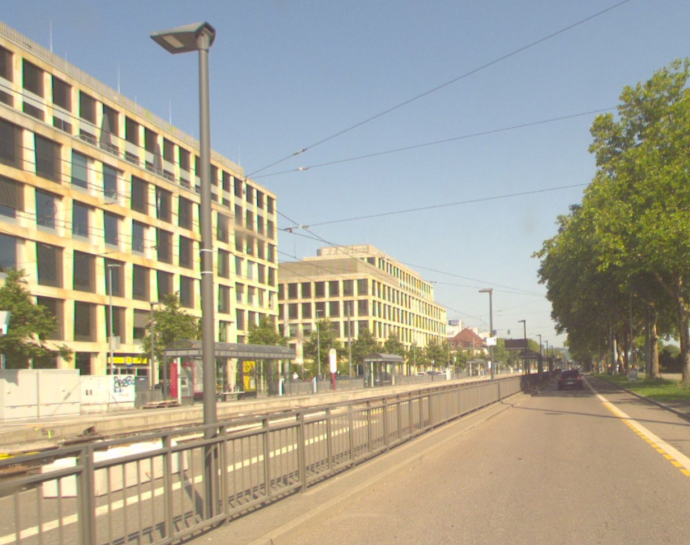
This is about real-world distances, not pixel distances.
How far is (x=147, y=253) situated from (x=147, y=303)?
423 cm

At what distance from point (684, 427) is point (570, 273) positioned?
16018 millimetres

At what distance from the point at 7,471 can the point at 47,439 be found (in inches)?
156

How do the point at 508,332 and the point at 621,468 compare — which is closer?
the point at 621,468

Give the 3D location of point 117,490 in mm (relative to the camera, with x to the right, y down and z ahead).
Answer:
(-2771, 2779, 7573)

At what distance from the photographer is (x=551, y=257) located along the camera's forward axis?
30.9 meters

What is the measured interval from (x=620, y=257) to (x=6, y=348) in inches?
1248

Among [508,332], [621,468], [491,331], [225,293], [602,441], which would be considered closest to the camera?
[621,468]

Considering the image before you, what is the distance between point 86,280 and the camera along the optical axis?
48174 mm

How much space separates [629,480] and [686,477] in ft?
2.97

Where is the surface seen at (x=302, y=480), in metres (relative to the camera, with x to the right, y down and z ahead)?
(-0.45, 2.42, 6.45)

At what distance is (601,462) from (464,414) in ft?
25.7

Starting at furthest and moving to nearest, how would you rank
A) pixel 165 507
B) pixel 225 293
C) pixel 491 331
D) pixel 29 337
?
1. pixel 225 293
2. pixel 29 337
3. pixel 491 331
4. pixel 165 507

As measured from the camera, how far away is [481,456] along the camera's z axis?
29.1 ft

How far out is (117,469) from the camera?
7627mm

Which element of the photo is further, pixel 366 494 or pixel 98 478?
pixel 98 478

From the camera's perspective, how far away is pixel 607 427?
497 inches

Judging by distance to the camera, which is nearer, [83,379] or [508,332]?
[83,379]

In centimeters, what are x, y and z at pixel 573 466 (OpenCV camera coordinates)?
(354, 294, 763)

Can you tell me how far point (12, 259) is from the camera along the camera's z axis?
4327cm

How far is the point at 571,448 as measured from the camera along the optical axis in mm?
9396

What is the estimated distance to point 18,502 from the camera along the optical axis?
25.6ft

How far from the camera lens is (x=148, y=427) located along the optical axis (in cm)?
1954
